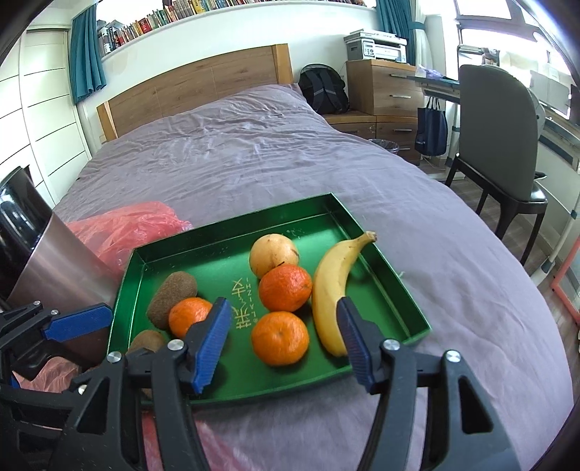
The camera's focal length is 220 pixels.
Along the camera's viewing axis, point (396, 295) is 18.4 cm out.
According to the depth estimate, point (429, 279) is 19.5 cm from the camera.
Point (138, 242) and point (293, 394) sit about 28.2 cm from each other.
